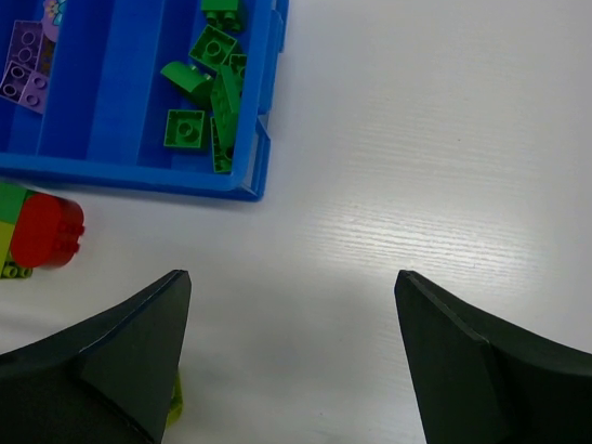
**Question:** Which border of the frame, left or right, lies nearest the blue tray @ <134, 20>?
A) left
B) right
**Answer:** A)

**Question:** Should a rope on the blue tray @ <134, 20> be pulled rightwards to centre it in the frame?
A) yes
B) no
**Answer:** A)

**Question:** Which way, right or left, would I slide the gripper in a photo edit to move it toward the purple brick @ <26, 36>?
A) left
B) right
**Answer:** A)

